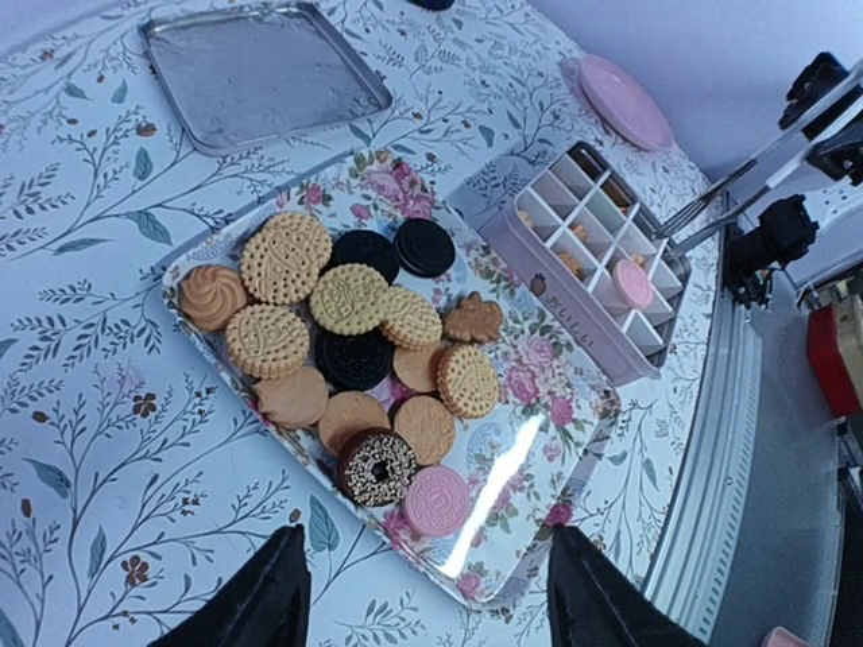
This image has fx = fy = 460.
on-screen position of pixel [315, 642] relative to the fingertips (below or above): below
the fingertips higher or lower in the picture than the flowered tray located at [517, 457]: lower
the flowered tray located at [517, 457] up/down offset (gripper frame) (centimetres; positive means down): 13.1
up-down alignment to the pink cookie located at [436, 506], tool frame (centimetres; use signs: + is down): 12.5
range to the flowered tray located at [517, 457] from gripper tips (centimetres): 22.4
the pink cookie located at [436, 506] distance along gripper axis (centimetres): 12.2
